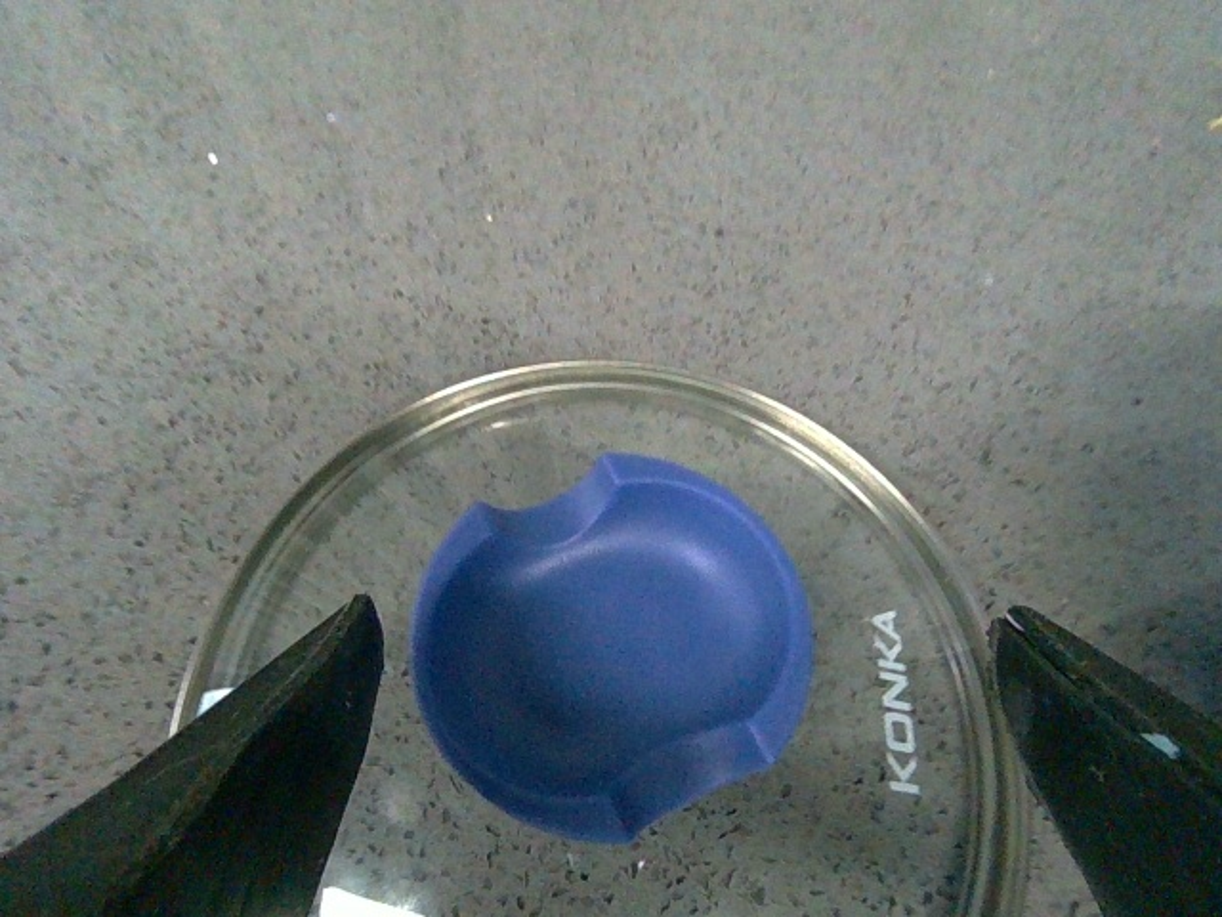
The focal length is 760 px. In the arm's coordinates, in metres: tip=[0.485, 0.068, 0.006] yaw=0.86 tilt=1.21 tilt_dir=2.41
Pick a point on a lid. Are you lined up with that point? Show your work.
Lid: pixel (888, 810)
Spot straight below the gripper: (658, 682)
Gap right in the picture ≈ 0.051 m
Gap up in the picture ≈ -0.006 m
Picture right, in the arm's axes = (cos(yaw), sin(yaw)) = (cos(0.86), sin(0.86)) = (0.652, 0.758)
Picture up, in the arm's axes = (-sin(yaw), cos(yaw)) = (-0.758, 0.652)
Move = gap right × picture right + gap up × picture up = 0.051 × (0.652, 0.758) + (-0.006) × (-0.758, 0.652) = (0.038, 0.035) m
New position = tip + move = (0.485, 0.068) + (0.038, 0.035) = (0.523, 0.103) m
Length of the move = √(0.038² + 0.035²) = 0.052 m
Lined up (within 0.02 m)? 0.052 ≥ 0.02, so no
